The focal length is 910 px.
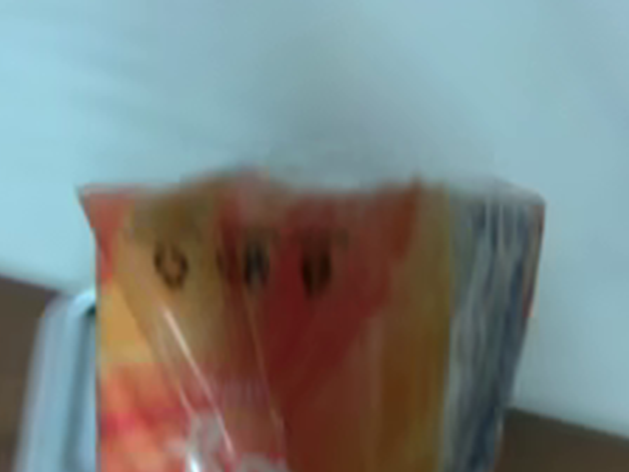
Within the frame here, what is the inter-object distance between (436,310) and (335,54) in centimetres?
29.0

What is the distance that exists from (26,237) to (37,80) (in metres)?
0.102

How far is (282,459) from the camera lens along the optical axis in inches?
3.37

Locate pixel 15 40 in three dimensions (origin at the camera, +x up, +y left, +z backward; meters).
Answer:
(0.075, 0.115, -0.362)

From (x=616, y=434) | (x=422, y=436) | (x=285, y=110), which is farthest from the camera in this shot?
(x=616, y=434)

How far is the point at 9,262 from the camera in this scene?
46.4cm

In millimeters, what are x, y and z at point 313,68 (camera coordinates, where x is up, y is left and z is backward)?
(66, 0, -364)

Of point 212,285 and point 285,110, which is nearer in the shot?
point 212,285

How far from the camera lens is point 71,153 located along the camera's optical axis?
0.396 meters

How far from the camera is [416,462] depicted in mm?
81

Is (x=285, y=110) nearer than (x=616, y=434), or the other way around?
(x=285, y=110)

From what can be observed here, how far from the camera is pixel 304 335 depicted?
8.2cm

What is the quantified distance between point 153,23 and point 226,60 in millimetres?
31

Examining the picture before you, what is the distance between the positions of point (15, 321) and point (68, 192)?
9.0 centimetres

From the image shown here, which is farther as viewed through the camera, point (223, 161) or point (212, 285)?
point (223, 161)

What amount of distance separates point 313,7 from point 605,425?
0.969 feet

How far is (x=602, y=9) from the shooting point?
35.3cm

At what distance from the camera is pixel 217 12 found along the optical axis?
35.4cm

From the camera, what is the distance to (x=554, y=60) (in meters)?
0.360

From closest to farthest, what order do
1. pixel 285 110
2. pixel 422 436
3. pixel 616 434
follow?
pixel 422 436 → pixel 285 110 → pixel 616 434

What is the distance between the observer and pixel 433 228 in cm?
8.1

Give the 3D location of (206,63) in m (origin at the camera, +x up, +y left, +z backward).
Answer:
(0.067, 0.042, -0.364)

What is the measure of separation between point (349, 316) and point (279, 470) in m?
0.017
